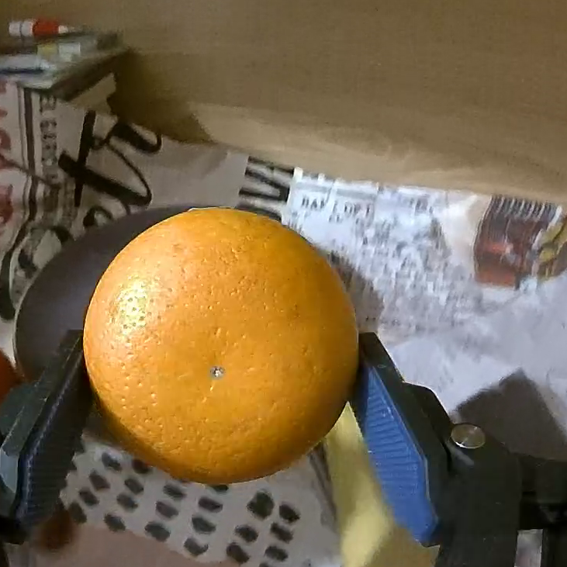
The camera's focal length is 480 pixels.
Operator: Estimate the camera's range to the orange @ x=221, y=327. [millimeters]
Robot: roughly 89mm
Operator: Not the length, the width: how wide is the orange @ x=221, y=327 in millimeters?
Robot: roughly 56mm
